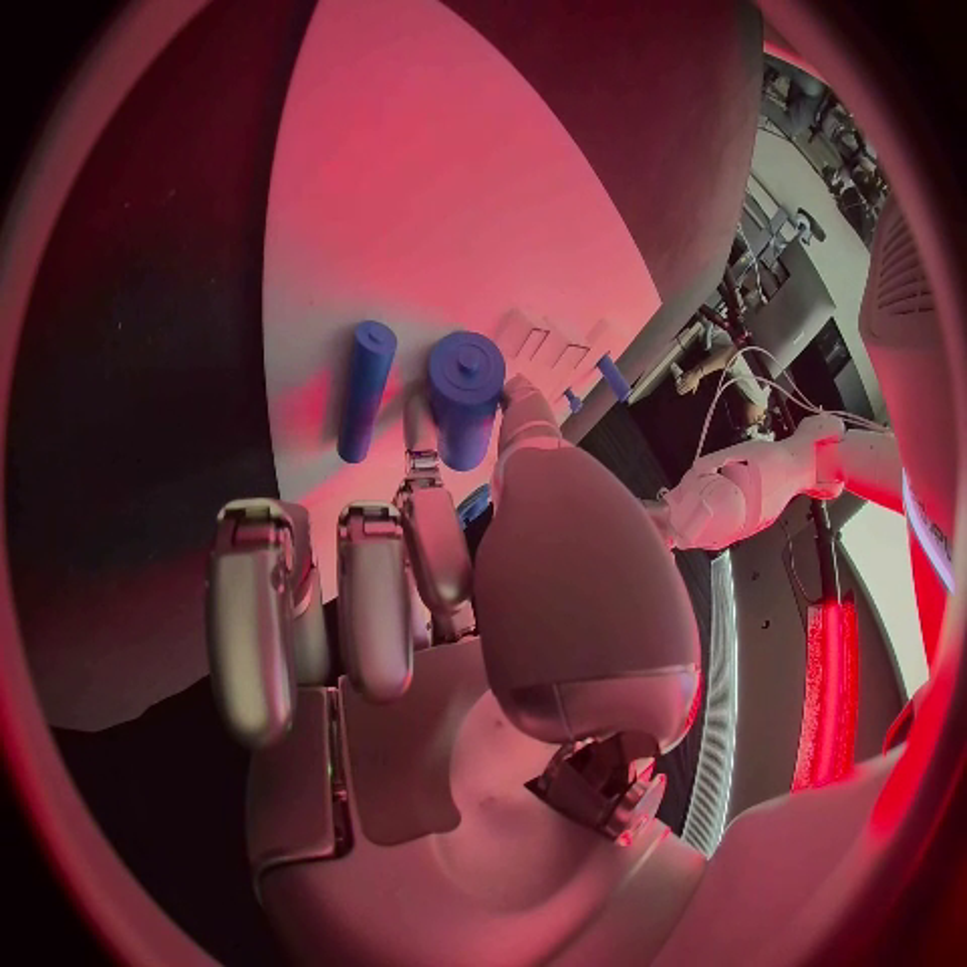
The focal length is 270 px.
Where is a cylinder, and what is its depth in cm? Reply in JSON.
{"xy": [373, 343], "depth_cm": 7.8}
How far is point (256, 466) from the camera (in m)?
0.10
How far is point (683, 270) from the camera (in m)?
0.24
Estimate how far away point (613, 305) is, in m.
0.19
